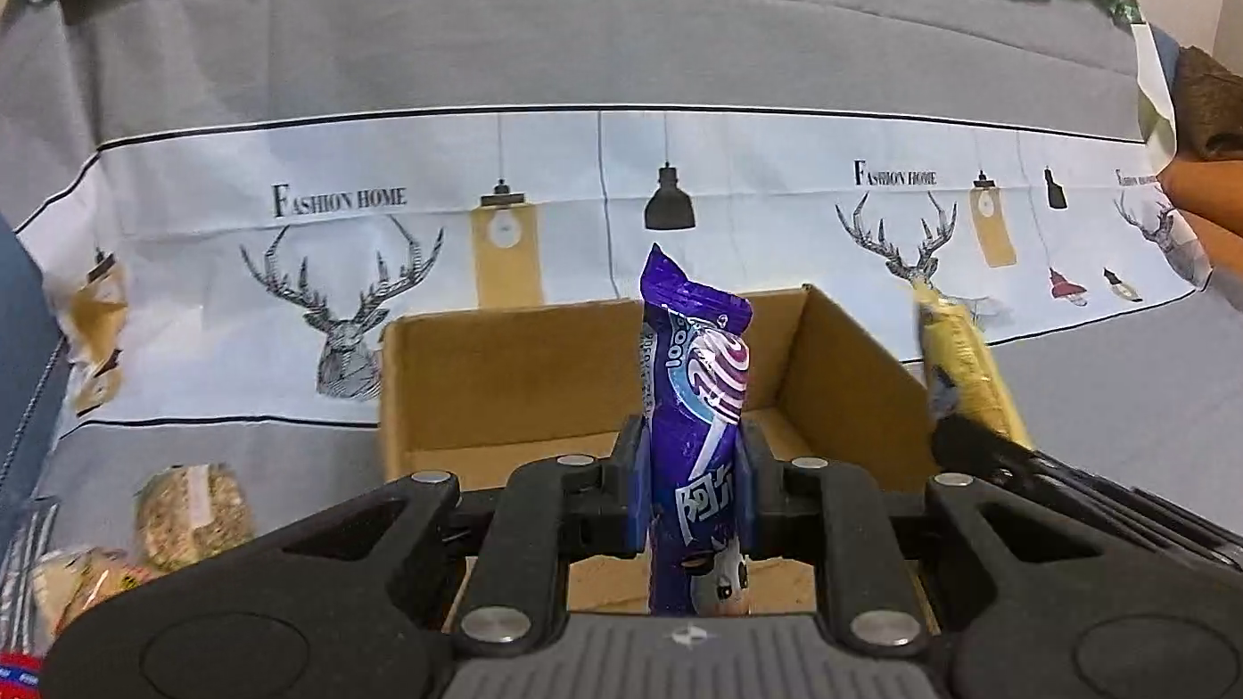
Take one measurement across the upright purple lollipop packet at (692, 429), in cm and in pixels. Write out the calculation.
True size ≈ 2.0 cm
Endpoints: (644, 431), (740, 429)
Apparent size = √((740 - 644)² + (431 - 429)²) = 96 px
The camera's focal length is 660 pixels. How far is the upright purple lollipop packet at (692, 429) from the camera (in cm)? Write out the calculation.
Depth = focal length × true size / apparent size = 660 × 2.0 / 96 = 13.8 cm
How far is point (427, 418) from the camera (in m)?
0.376
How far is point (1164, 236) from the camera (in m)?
0.959
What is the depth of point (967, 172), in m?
0.820
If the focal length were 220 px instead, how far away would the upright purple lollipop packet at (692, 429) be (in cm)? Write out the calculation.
Depth = focal length × true size / apparent size = 220 × 2.0 / 96 = 4.6 cm
